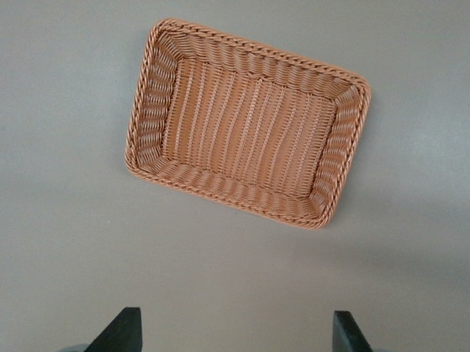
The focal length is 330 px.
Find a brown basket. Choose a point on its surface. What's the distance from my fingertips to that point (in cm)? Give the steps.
Where the fingertips would meet: at (237, 328), depth ≈ 16.4 cm
Brown basket: at (247, 125), depth ≈ 55.1 cm
Forward = object depth − fingertip depth = 55.1 − 16.4 = 38.7 cm
Right of the fingertips ≈ -0.8 cm
Down from the fingertips ≈ -19.7 cm
Distance = √(forward² + right² + down²) = √(38.7² + (-0.8)² + (-19.7)²) = 43.4 cm
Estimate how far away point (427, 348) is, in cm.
61.0
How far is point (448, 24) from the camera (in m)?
0.51
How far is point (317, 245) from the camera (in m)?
0.58
